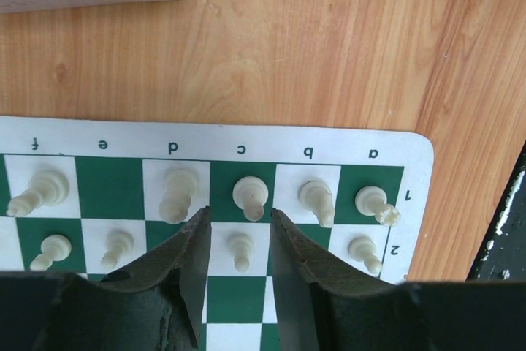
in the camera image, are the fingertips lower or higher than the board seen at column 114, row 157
lower
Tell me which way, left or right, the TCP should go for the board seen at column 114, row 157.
left
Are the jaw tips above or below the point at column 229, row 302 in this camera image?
above
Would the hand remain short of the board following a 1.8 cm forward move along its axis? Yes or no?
yes
